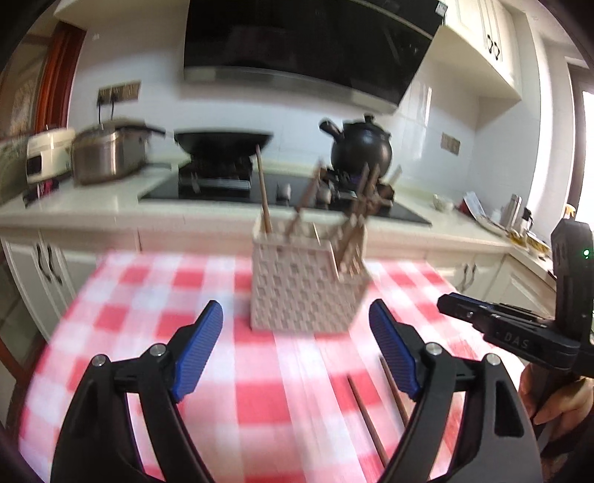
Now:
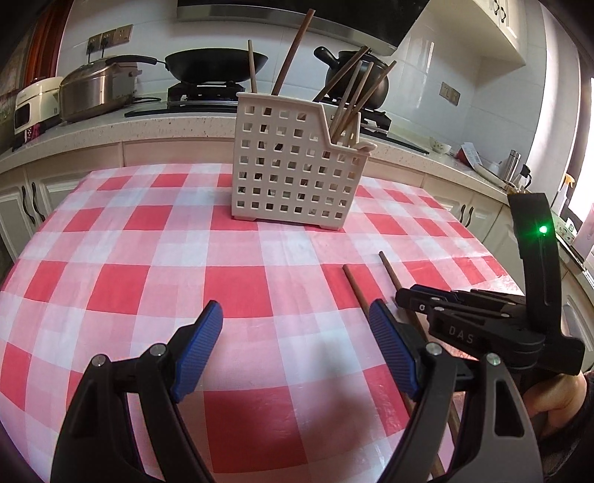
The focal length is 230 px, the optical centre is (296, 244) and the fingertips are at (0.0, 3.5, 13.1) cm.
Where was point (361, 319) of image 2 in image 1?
[360, 421]
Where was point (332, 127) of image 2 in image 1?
[339, 245]
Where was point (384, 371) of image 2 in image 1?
[375, 459]
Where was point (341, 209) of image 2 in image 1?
[347, 323]
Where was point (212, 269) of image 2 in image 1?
[240, 384]
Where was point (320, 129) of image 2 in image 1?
[328, 266]
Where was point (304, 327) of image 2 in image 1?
[315, 430]
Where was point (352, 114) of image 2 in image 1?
[358, 228]
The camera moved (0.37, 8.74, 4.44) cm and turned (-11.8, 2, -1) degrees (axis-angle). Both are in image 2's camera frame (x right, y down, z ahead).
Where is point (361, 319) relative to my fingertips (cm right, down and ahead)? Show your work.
In image 1: (360, 421)
Lens distortion: too large to triangulate
Depth by eye ≈ 18.6 cm
Right of the camera ≈ 5.7 cm
Down from the camera ≈ 6.5 cm
From the fingertips = (right, down, depth) − fingertips = (5.7, 6.5, 18.6) − (0.0, 3.5, 13.1) = (5.7, 3.0, 5.5) cm
Between the fingers? no
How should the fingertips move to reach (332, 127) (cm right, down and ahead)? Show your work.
In image 1: (339, 245)
Lens distortion: too large to triangulate
Depth by eye ≈ 26.2 cm
Right of the camera ≈ 4.6 cm
Down from the camera ≈ -14.9 cm
From the fingertips = (right, down, depth) − fingertips = (4.6, -14.9, 26.2) − (0.0, 3.5, 13.1) = (4.6, -18.4, 13.1) cm
Between the fingers? no
